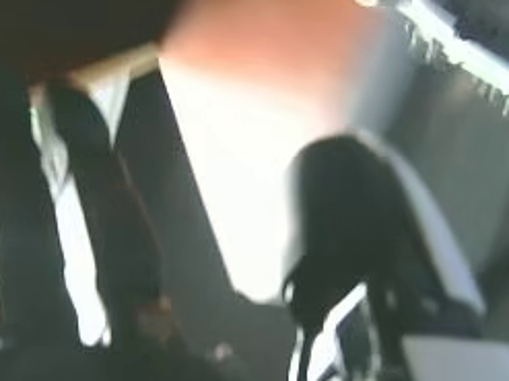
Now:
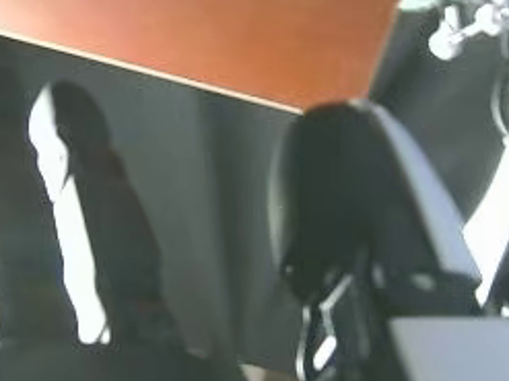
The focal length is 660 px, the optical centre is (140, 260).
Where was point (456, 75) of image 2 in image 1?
out of view
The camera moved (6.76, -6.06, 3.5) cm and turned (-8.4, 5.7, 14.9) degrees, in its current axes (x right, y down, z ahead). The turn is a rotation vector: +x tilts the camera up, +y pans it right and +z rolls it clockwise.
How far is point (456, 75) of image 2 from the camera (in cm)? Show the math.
Match in image 1: out of view, so can't triangulate
Depth ≈ 85.7 cm
